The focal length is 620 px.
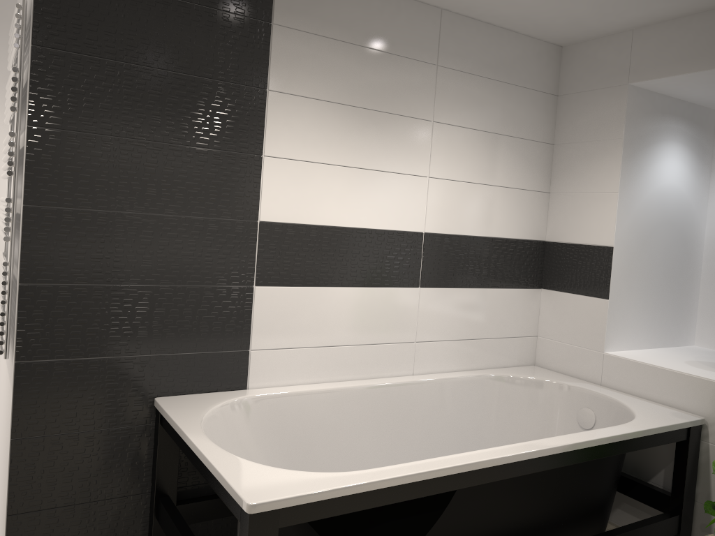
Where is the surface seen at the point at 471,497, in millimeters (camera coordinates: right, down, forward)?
(401, 880, 2176)

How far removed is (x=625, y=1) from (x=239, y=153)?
188 cm

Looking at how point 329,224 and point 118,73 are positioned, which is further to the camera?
point 329,224

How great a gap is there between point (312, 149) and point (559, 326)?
176cm

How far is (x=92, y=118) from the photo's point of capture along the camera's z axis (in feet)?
7.48

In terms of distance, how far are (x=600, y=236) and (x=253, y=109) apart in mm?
1929

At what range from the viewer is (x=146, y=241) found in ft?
7.91

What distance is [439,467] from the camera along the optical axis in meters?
1.96

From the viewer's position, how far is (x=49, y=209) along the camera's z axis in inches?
87.6

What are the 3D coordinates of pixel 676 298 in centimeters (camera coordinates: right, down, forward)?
(183, 29, 355)

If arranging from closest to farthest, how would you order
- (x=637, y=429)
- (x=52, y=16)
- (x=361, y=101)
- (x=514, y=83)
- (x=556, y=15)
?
(x=52, y=16) → (x=637, y=429) → (x=361, y=101) → (x=556, y=15) → (x=514, y=83)

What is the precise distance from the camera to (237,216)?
2.60 m

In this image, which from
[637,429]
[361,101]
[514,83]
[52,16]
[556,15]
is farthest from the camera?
[514,83]

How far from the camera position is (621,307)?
10.8ft

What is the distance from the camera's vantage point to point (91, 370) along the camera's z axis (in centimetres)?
234

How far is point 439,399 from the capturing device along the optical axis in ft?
10.3

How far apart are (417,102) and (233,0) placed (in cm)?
100

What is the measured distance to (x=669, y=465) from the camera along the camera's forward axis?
2917 millimetres

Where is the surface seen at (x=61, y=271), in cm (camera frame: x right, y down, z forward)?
(-108, 9, 226)

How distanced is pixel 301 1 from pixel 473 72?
3.31 feet

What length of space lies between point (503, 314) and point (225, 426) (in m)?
1.72

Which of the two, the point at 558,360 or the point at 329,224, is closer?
the point at 329,224

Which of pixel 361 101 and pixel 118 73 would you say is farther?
pixel 361 101
